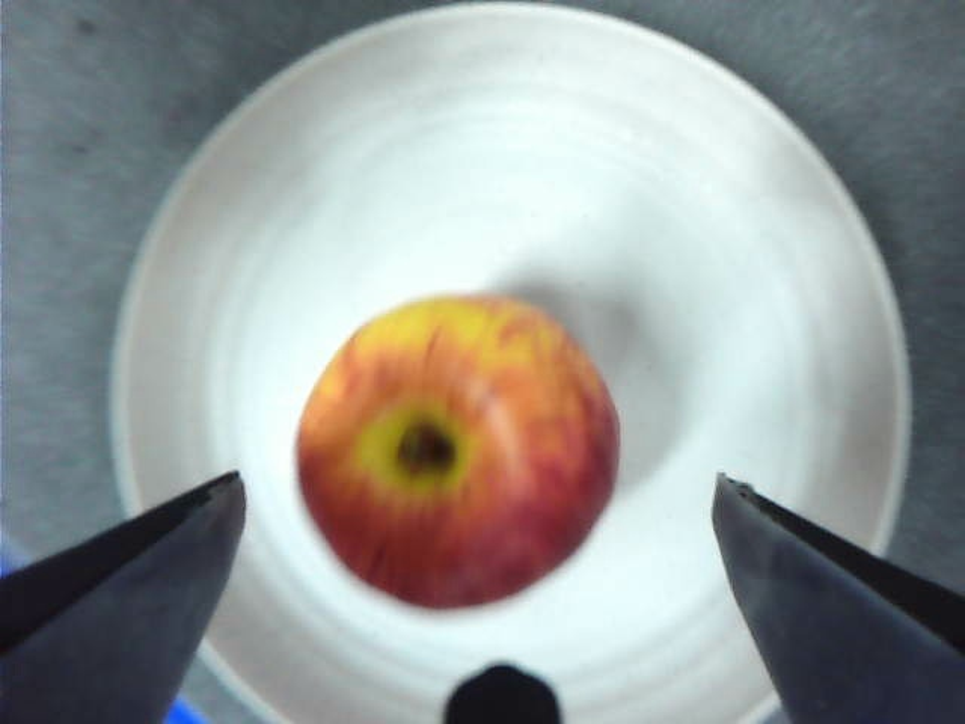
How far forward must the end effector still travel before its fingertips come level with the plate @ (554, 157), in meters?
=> 0.083 meters.
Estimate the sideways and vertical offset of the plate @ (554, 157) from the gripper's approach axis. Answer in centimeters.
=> Right: 1.7 centimeters and up: 5.6 centimeters.
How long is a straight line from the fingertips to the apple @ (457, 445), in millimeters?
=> 12 millimeters.
